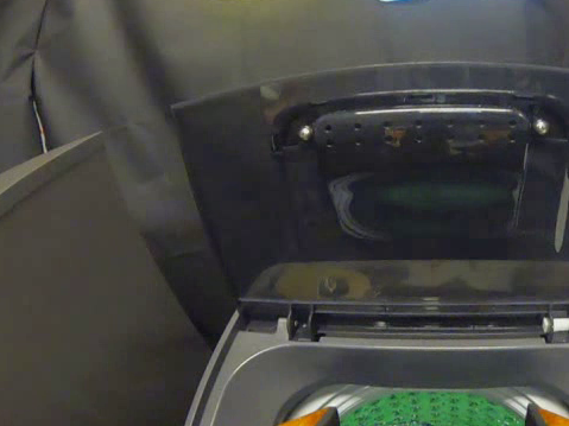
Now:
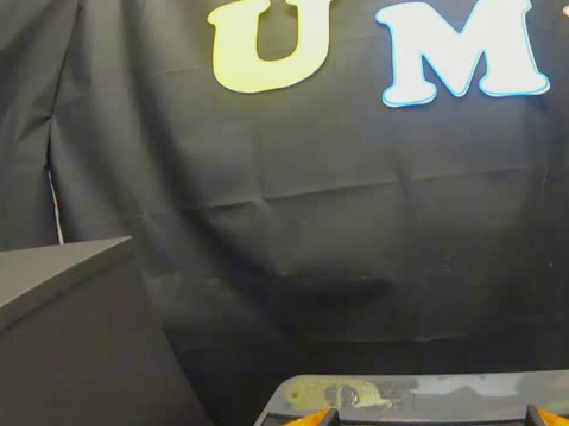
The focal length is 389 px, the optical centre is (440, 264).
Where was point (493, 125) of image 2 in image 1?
[492, 19]
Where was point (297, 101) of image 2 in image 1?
[285, 2]
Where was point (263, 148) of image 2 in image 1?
[249, 50]
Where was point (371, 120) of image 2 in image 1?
[362, 14]
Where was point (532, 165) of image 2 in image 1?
[532, 63]
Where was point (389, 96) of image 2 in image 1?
out of view
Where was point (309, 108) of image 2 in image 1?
[297, 7]
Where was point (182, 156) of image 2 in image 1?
[165, 66]
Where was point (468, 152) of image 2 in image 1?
[465, 47]
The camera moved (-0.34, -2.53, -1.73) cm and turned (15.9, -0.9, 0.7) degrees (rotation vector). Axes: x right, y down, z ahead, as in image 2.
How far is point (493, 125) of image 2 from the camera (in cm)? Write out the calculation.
In image 1: (492, 19)
Lens distortion: too large to triangulate
Estimated depth: about 76.7 cm
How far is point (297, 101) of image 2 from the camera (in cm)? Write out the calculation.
In image 1: (285, 2)
Lens distortion: too large to triangulate
Estimated depth: about 73.6 cm
